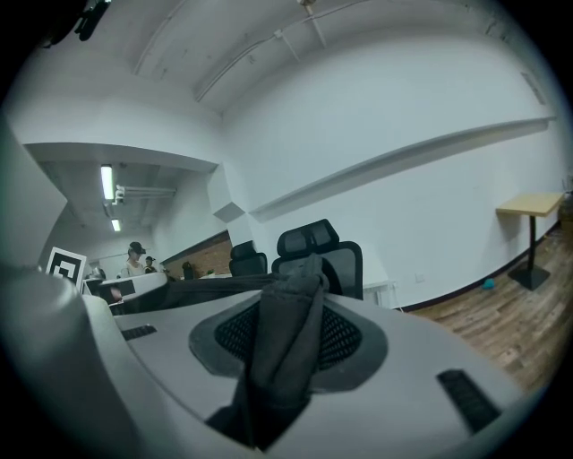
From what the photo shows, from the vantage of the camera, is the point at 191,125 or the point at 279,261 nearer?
the point at 279,261

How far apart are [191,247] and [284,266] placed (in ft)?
8.598

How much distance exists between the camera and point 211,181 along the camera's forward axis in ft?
4.730

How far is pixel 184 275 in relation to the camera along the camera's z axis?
8.450ft

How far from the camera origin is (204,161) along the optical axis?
1237 mm

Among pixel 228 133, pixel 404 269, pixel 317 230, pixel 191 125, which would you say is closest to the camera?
pixel 317 230

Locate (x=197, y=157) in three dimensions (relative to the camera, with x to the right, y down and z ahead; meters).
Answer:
(-0.926, -0.715, 1.153)

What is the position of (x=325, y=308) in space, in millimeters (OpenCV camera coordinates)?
(26, 56, 82)

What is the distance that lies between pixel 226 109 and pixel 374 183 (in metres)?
2.111

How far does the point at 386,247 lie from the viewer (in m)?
0.988

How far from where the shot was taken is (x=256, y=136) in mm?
1272

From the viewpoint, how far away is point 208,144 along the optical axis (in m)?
1.290

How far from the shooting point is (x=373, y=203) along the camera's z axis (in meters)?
1.007

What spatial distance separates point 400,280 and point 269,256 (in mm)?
1333

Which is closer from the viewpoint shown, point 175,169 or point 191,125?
point 191,125

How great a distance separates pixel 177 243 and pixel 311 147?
329.9 cm

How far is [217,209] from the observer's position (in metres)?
1.427

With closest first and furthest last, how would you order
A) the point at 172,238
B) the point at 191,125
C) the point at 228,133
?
the point at 191,125, the point at 228,133, the point at 172,238

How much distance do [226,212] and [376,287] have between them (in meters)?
1.502

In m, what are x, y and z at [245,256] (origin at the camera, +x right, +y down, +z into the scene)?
(-0.438, 0.317, 1.369)

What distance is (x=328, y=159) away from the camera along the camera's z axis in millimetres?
996

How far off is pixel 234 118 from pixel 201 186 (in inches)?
44.77

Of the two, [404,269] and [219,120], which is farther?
[219,120]
